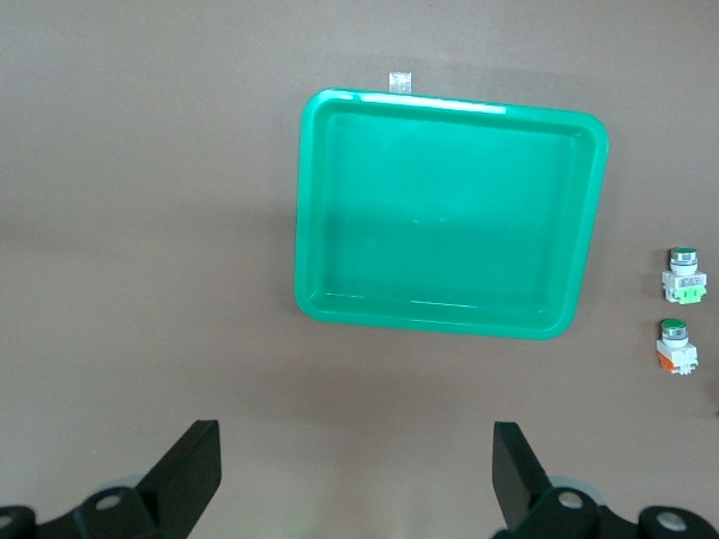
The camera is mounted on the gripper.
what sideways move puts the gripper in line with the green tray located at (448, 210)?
Right 0.082 meters.
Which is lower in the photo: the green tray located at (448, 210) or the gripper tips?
The gripper tips.
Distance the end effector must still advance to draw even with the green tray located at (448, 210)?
~0.391 meters.
